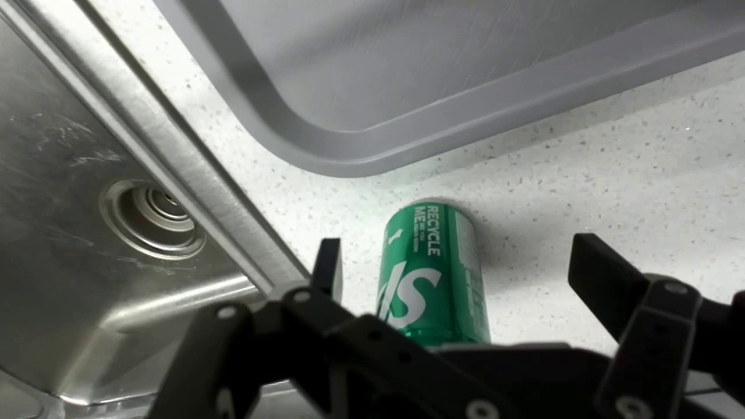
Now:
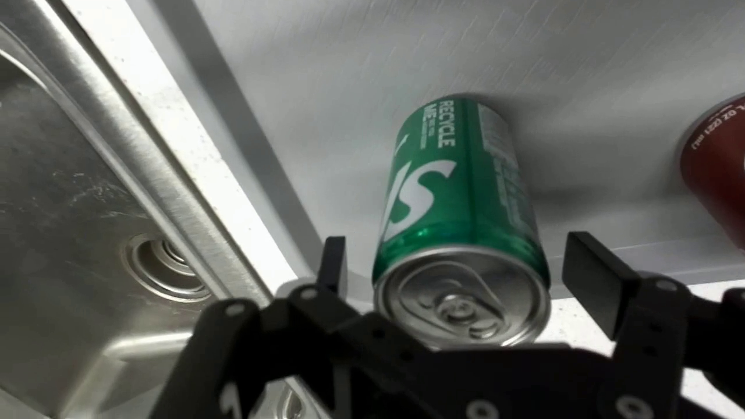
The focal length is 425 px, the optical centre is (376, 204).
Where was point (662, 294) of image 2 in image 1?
on the gripper
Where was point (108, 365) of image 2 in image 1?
[108, 338]
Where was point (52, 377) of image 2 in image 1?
[48, 352]
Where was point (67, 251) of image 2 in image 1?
[45, 214]
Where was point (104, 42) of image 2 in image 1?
out of view
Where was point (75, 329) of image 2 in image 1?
[69, 302]
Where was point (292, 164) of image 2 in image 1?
out of view
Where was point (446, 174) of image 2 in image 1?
moved
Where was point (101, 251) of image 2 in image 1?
[80, 210]
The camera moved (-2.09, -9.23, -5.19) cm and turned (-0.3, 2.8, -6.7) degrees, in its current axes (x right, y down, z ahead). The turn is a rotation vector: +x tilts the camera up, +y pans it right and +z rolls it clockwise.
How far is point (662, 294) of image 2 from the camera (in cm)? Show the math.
In image 1: it moves with the camera, so can't triangulate
Depth by eye ≈ 11.1 cm
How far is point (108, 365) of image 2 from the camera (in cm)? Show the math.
In image 1: (108, 338)
Lens distortion: small
Without the rotation = (108, 338) rotated by (0.3, -2.8, 6.7) degrees = (64, 306)
Parallax in y = 306 − 365 = -59 px
Pixels from centre = 306 − 204 = 102 px
Depth = (focal length × move down − pixels from centre × move ahead) / parallax = (425 × (-9.23) − 102 × (-5.19)) / (-59) = (-3922.75 − (-529.38)) / (-59) = -3393.37 / (-59) = 57.5 cm
